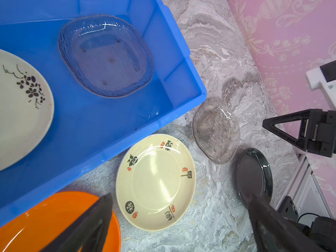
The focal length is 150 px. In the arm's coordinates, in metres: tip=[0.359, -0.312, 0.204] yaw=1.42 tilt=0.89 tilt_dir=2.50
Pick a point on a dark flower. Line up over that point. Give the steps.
Dark flower: at (33, 92)
Going straight down, the gripper lands at: (123, 179)
Error right in the image ≈ -0.130 m
Error up in the image ≈ 0.112 m
Image right, in the arm's axes = (cos(yaw), sin(yaw)) = (cos(1.42), sin(1.42)) = (0.150, 0.989)
Image up, in the arm's axes = (-sin(yaw), cos(yaw)) = (-0.989, 0.150)
Move = error right × image right + error up × image up = -0.130 × (0.150, 0.989) + 0.112 × (-0.989, 0.150) = (-0.130, -0.112) m
Goal = tip + move = (0.359, -0.312) + (-0.130, -0.112) = (0.229, -0.424) m
Distance to move = √((-0.130)² + (-0.112)²) = 0.172 m
Lined up to begin with (within 0.02 m)? 0.172 ≥ 0.02, so no
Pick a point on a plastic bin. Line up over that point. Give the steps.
Plastic bin: at (111, 128)
Going straight down, the gripper lands at: (123, 179)
Error right in the image ≈ -0.026 m
Error up in the image ≈ 0.077 m
Image right, in the arm's axes = (cos(yaw), sin(yaw)) = (cos(1.42), sin(1.42)) = (0.150, 0.989)
Image up, in the arm's axes = (-sin(yaw), cos(yaw)) = (-0.989, 0.150)
Move = error right × image right + error up × image up = -0.026 × (0.150, 0.989) + 0.077 × (-0.989, 0.150) = (-0.080, -0.014) m
Goal = tip + move = (0.359, -0.312) + (-0.080, -0.014) = (0.279, -0.326) m
Distance to move = √((-0.080)² + (-0.014)²) = 0.081 m
Lined up to begin with (within 0.02 m)? 0.081 ≥ 0.02, so no
